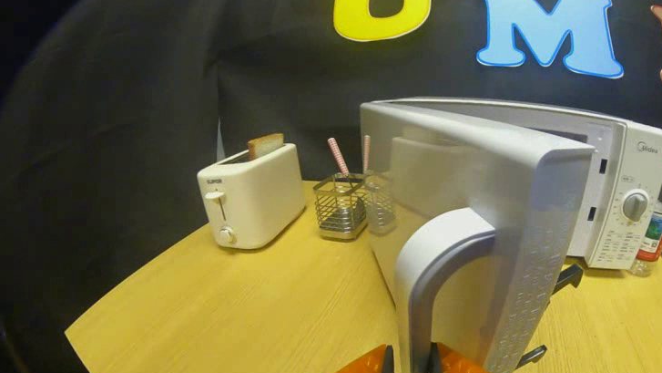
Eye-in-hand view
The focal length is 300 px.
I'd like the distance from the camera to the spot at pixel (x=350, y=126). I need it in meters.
0.791 meters, roughly.
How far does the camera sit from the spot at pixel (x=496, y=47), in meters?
0.544 meters or so.
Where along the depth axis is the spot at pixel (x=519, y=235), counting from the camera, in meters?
Roughly 0.086 meters from the viewpoint.
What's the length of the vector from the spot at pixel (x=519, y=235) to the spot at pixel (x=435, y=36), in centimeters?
The distance is about 70.5 centimeters.
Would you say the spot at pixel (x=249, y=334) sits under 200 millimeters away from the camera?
Nope
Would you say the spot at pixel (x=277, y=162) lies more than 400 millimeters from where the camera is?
Yep
